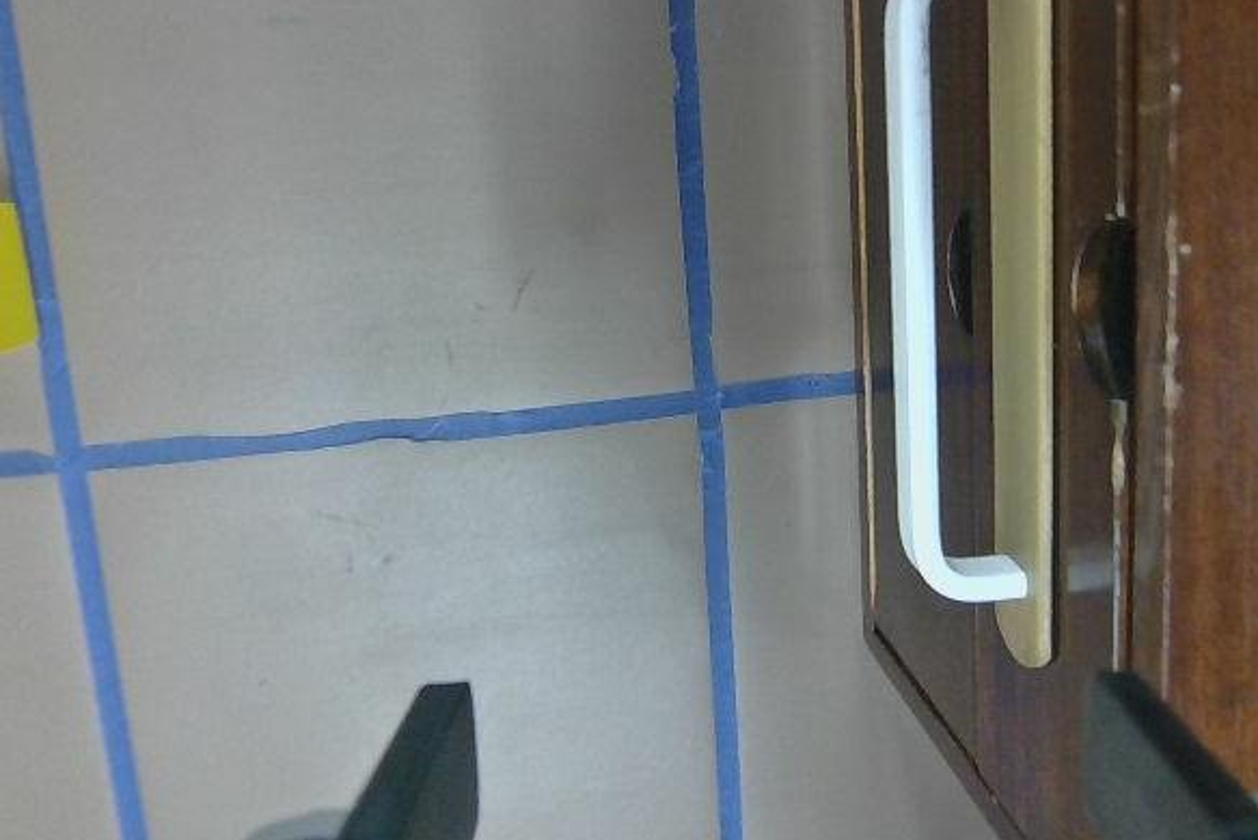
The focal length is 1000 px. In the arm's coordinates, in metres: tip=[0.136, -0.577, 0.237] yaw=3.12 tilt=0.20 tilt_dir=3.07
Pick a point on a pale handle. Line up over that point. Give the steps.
Pale handle: pixel (915, 281)
Where the gripper would land: (609, 411)
Error right in the picture ≈ 0.066 m
Error up in the picture ≈ 0.058 m
Picture right, in the arm's axes = (cos(yaw), sin(yaw)) = (cos(3.12), sin(3.12)) = (-1.000, 0.022)
Picture up, in the arm's axes = (-sin(yaw), cos(yaw)) = (-0.022, -1.000)
Move = error right * picture right + error up * picture up = 0.066 * (-1.000, 0.022) + 0.058 * (-0.022, -1.000) = (-0.067, -0.057) m
New position = tip + move = (0.136, -0.577) + (-0.067, -0.057) = (0.069, -0.634) m
Distance to move = sqrt((-0.067)^2 + (-0.057)^2) = 0.088 m
Lined up before the move (within 0.02 m)? 0.088 >= 0.02, so no
